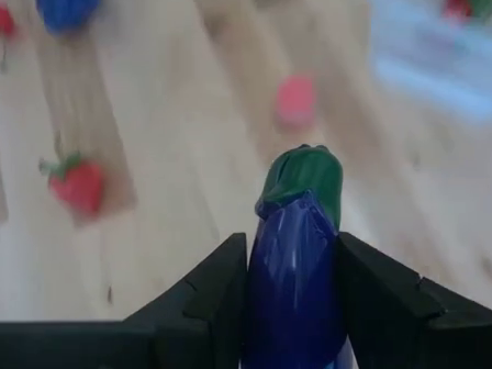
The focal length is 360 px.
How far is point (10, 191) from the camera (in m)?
0.253
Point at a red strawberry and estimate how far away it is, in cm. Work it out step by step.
Pixel: (75, 181)
Endpoints: (61, 199), (86, 159)
Size in the image = √((86 − 61)² + (199 − 159)²) = 47 px
Real size ≈ 3.0 cm
Distance = focal length × real size ÷ size in the image = 360 × 3.0 ÷ 47 = 23.0 cm
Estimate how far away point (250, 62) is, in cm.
26.7
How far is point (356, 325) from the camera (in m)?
0.086
